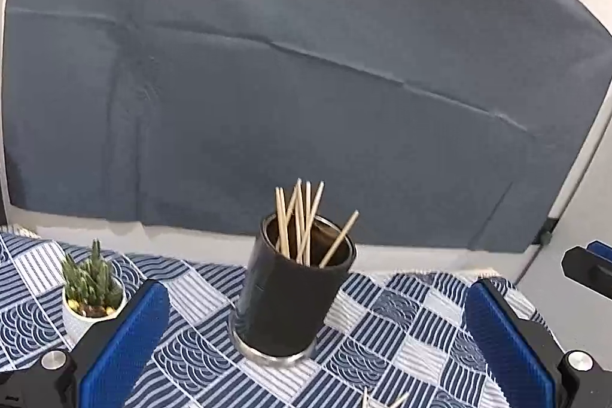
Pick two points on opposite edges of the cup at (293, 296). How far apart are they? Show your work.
Real size ≈ 9.7 cm
Edge pixels: (245, 281), (329, 308)
Size in pixels = √((329 − 245)² + (308 − 281)²) = 88 px
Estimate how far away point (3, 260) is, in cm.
35.8
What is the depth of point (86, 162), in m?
0.458
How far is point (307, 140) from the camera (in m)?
0.539
